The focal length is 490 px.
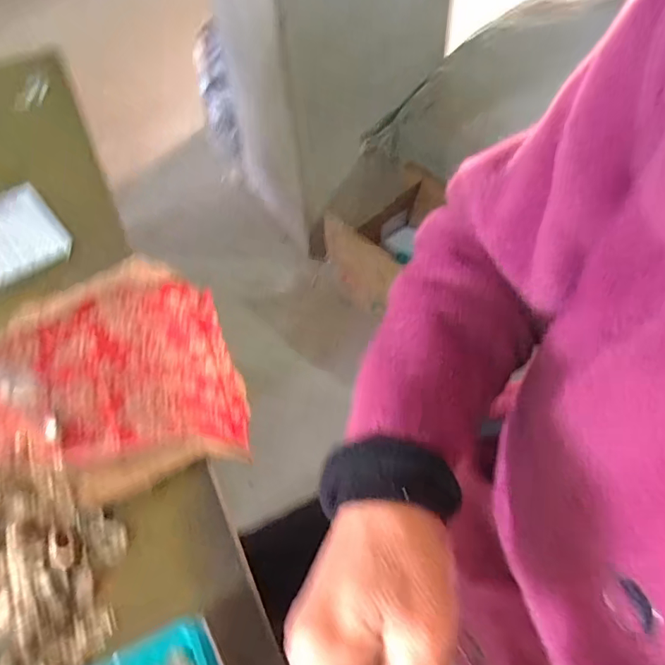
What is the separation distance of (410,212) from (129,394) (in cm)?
98.8

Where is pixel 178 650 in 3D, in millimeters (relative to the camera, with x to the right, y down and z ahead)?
(-92, 191, 280)

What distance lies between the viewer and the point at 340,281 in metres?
1.340

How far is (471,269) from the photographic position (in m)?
0.297

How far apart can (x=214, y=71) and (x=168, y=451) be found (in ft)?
5.537

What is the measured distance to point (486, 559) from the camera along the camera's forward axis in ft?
1.204

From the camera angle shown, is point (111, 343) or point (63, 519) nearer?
point (63, 519)

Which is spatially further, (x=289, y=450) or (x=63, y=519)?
(x=289, y=450)

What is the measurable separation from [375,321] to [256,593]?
0.995m

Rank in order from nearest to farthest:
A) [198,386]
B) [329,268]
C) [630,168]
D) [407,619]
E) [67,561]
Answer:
1. [407,619]
2. [630,168]
3. [67,561]
4. [198,386]
5. [329,268]

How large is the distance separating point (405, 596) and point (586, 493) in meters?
0.110

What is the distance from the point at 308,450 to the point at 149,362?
103.6cm

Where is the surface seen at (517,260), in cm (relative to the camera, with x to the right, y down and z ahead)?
(10.8, -4.1, 28.4)

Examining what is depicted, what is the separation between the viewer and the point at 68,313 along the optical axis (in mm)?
493

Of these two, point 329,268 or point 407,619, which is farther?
point 329,268

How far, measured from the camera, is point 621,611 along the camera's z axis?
21.3 cm

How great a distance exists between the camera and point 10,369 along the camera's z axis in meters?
0.461

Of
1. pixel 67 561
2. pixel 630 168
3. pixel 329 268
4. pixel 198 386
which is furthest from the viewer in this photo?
pixel 329 268

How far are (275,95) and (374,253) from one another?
493mm

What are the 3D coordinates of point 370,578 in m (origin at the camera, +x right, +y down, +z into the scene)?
(0.015, 0.099, 0.187)

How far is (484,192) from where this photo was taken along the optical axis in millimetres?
302

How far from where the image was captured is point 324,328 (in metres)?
1.372

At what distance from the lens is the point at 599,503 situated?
0.725ft
